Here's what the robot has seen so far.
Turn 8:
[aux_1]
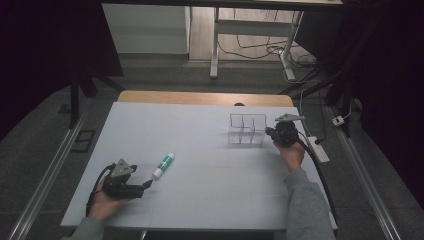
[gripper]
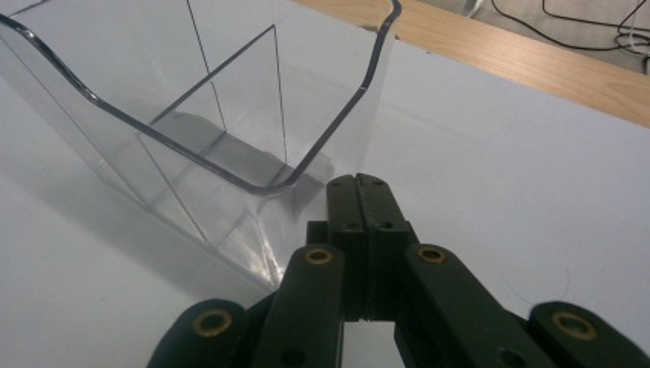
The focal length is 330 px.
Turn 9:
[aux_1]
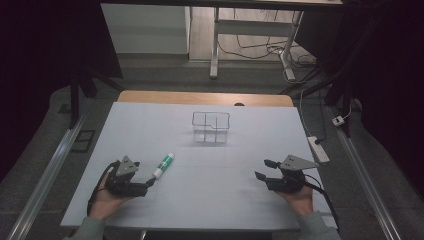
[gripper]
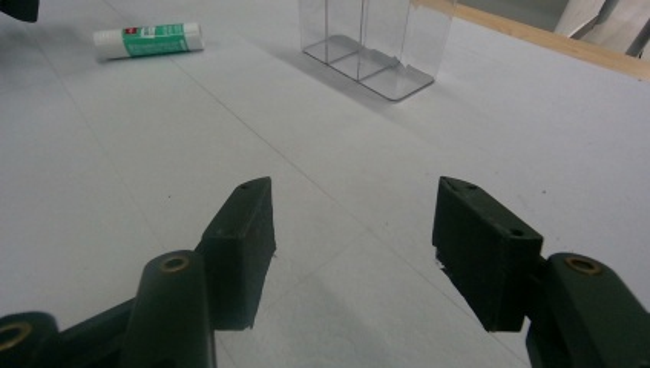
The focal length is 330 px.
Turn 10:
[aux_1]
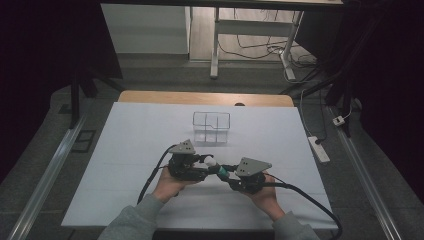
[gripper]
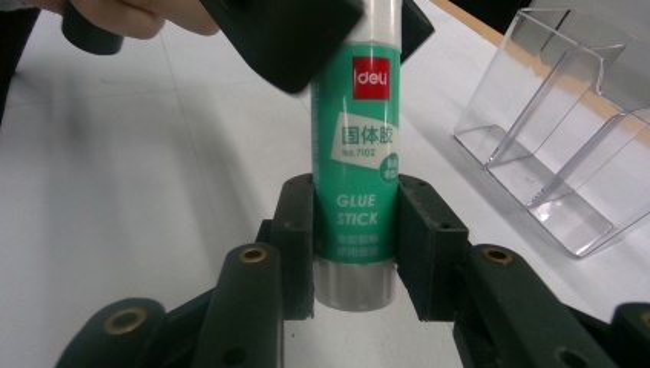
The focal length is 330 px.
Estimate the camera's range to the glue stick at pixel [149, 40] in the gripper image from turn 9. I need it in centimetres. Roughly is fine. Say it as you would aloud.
Thirty-two centimetres.
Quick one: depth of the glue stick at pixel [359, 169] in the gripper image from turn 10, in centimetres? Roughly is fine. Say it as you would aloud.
Nine centimetres.
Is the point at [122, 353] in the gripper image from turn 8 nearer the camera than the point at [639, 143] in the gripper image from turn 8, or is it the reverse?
The point at [122, 353] in the gripper image from turn 8.
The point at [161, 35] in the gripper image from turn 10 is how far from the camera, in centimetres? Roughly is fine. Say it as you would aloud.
Thirty-one centimetres.
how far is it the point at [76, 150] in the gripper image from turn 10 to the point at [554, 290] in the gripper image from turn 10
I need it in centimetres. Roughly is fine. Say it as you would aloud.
Thirty centimetres.
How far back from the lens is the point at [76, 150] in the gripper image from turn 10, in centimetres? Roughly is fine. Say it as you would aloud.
Twenty centimetres.
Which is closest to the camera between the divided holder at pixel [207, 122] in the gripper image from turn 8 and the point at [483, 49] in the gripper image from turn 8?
The divided holder at pixel [207, 122] in the gripper image from turn 8.
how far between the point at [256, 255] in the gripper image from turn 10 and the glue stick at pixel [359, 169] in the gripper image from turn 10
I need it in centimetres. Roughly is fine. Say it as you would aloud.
Three centimetres.
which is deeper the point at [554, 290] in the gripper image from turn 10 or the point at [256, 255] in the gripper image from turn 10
The point at [554, 290] in the gripper image from turn 10.
